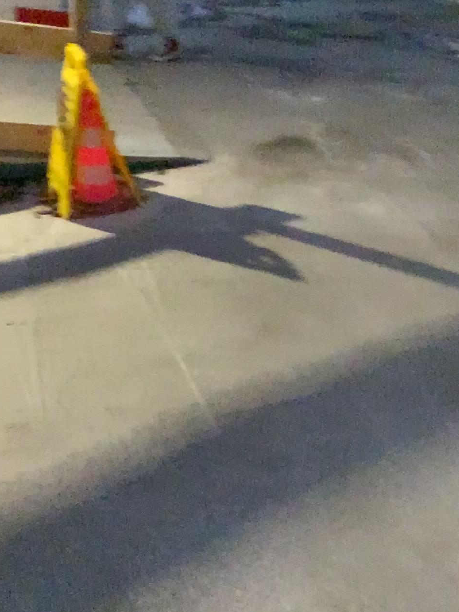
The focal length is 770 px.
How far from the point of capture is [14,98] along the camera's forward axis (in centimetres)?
417

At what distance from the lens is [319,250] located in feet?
9.91

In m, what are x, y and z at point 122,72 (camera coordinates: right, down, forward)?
(-0.69, -1.51, 5.08)

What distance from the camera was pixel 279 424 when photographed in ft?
6.86

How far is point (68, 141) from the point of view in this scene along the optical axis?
10.4ft

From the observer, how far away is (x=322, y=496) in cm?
185

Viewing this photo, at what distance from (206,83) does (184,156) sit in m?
1.39

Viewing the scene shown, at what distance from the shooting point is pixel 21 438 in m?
2.05

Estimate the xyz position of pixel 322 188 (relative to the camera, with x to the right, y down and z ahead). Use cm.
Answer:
(43, -54, 358)

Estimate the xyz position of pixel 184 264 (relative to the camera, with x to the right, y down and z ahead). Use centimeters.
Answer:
(-17, -15, 290)

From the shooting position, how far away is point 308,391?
222 centimetres

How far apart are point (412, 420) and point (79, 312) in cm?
117

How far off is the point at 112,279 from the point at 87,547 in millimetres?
1257

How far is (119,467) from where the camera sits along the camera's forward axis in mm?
1950

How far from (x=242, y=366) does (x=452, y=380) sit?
0.64 m

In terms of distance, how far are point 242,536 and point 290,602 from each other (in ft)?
0.68

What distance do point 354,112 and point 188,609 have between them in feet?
12.0

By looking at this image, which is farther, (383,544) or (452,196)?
(452,196)

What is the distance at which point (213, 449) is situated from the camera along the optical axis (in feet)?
6.57
